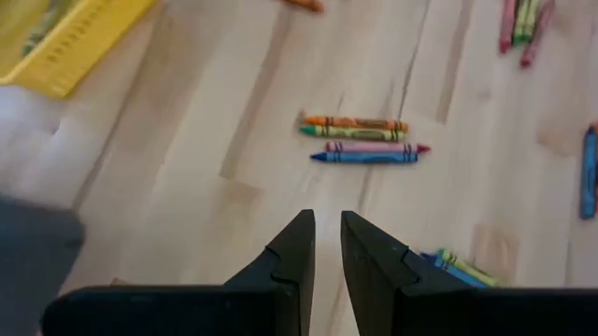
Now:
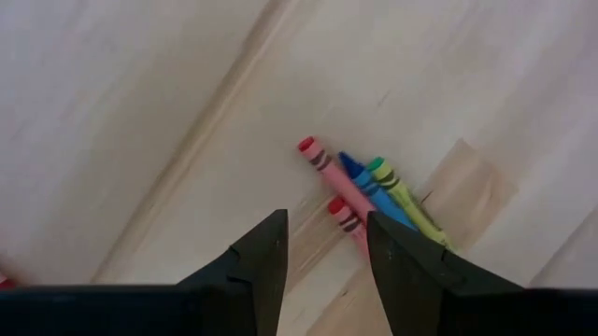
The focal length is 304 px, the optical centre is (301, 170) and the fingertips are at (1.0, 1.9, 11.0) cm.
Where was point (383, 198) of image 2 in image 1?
[453, 269]
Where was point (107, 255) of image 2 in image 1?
out of view
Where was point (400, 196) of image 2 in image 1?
[461, 265]
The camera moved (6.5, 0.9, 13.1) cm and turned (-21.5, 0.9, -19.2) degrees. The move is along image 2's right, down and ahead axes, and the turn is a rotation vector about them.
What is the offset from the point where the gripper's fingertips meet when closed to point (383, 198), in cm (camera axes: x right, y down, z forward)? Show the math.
In image 1: (453, 269)
Lens distortion: small
With the camera's turn undone = (453, 269) rotated by (21.5, -0.9, 19.2) degrees = (417, 193)
Parallax in x = 417 - 383 = 34 px
Pixels from centre = 417 - 301 = 116 px
Depth = (focal length * move right - pixels from centre * move ahead) / parallax = (304 * 6.5 - 116 * 13.1) / 34 = (1976 - 1519.6) / 34 = 456.4 / 34 = 13.4 cm
Right of the camera = (x - centre x) * depth / focal length = (383 - 301) * 13.4 / 304 = 3.6 cm
Down from the camera = (y - centre y) * depth / focal length = (198 - 170) * 13.4 / 304 = 1.2 cm
From the fingertips = (right, down, depth) - fingertips = (3.6, 1.2, 13.4) - (1.0, 1.9, 11.0) = (2.6, -0.7, 2.4) cm
Between the fingers? no
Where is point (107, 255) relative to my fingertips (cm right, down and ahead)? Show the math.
In image 1: out of view, so can't triangulate
Depth: about 13.2 cm
Right of the camera = (x - centre x) * depth / focal length = (107 - 301) * 13.2 / 304 = -8.4 cm
Down from the camera = (y - centre y) * depth / focal length = (255 - 170) * 13.2 / 304 = 3.7 cm
From the fingertips = (right, down, depth) - fingertips = (-8.4, 3.7, 13.2) - (1.0, 1.9, 11.0) = (-9.4, 1.8, 2.2) cm
Between the fingers? no
